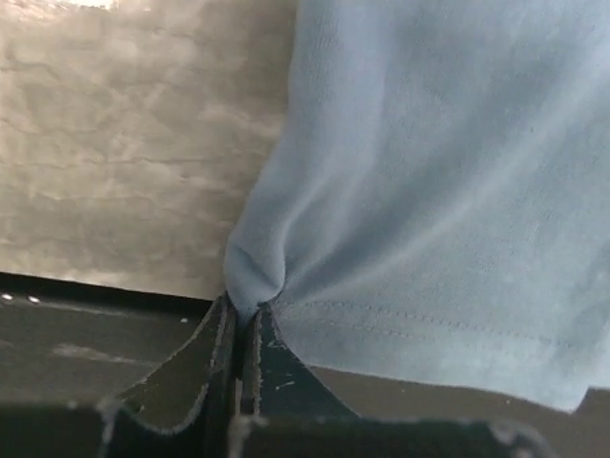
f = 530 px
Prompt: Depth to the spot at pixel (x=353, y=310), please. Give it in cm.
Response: Looks like 15.3 centimetres.

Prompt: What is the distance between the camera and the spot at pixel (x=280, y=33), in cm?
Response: Close to 11.1 centimetres.

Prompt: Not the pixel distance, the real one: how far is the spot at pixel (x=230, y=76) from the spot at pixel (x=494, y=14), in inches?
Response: Close to 2.3 inches.

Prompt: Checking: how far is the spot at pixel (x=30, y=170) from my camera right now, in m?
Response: Maybe 0.116 metres.

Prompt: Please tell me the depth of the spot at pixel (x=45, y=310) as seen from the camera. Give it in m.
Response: The spot at pixel (x=45, y=310) sits about 0.136 metres away.

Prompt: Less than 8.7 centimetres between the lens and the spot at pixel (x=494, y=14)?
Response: no

